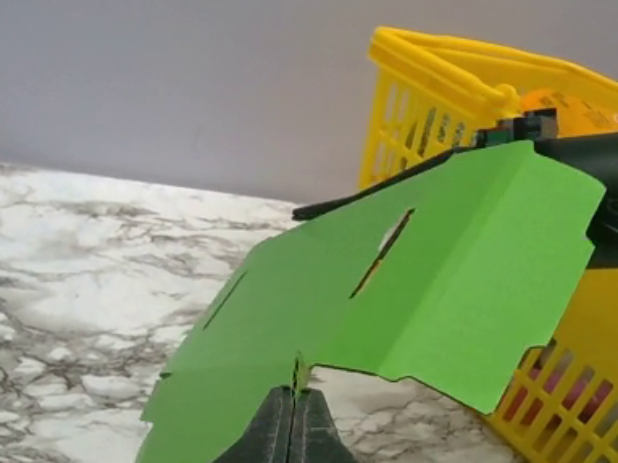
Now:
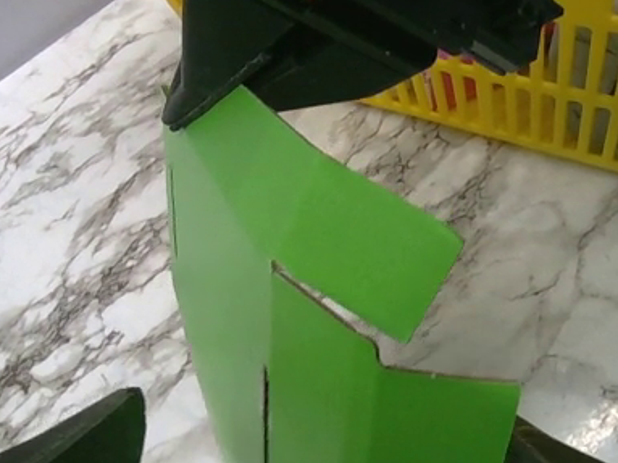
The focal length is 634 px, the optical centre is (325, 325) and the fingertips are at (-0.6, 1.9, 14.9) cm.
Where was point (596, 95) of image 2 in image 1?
out of view
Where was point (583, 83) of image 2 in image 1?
out of view
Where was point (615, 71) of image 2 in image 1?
out of view
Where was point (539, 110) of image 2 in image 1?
[575, 451]
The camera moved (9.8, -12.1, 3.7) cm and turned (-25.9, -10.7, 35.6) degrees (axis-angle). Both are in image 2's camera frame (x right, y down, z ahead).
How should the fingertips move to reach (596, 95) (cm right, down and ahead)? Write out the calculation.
In image 1: out of view, so can't triangulate
Depth ≈ 31.2 cm
Right of the camera ≈ 13.5 cm
Down from the camera ≈ -11.4 cm
From the fingertips = (right, down, depth) − fingertips = (13.5, -11.4, 31.2) − (-0.6, 1.9, 14.9) = (14.1, -13.3, 16.3) cm
Between the fingers? no
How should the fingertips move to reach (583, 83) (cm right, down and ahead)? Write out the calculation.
In image 1: out of view, so can't triangulate
Depth ≈ 31.5 cm
Right of the camera ≈ 12.9 cm
Down from the camera ≈ -12.2 cm
From the fingertips = (right, down, depth) − fingertips = (12.9, -12.2, 31.5) − (-0.6, 1.9, 14.9) = (13.5, -14.1, 16.6) cm
Between the fingers? no
